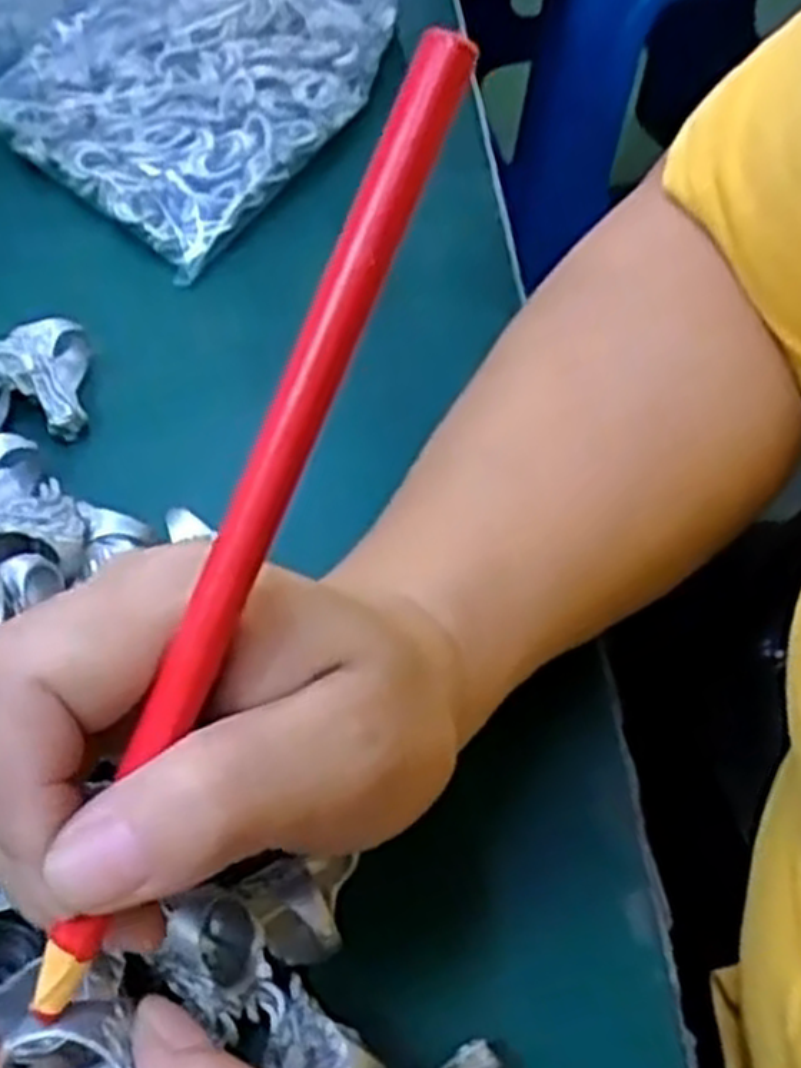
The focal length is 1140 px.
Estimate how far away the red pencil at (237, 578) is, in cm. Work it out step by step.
Edges: (457, 33), (40, 1020)
Actual span across the view ≈ 17.3 cm
Apparent span = √((457 - 40)² + (1020 - 33)²) = 1071 px
Distance from the camera = focal length × actual span / apparent span = 1140 × 17.3 / 1071 = 18.4 cm
